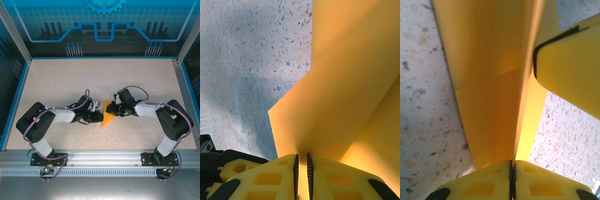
**In the gripper's own coordinates, how far up or down is the paper seen at (491, 61) from its approach axis (cm)?**
Up by 5.1 cm.

**Estimate how much forward motion is left before the fingertips draw even with the paper seen at (491, 61). Answer in cm.**
About 2.0 cm.

**Could you work out how far sideways the hand must move to line up with the paper seen at (491, 61) (cm)?**
Left by 1.1 cm.

